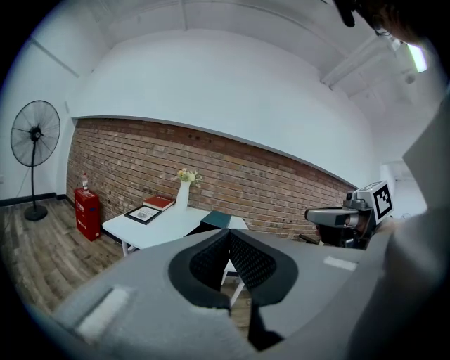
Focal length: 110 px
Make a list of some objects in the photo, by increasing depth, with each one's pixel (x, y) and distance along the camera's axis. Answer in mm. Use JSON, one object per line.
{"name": "dark green book", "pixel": [214, 220], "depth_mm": 633}
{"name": "red book", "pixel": [161, 203], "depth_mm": 724}
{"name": "flower bouquet", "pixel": [187, 177], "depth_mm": 778}
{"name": "white vase", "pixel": [183, 195], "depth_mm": 789}

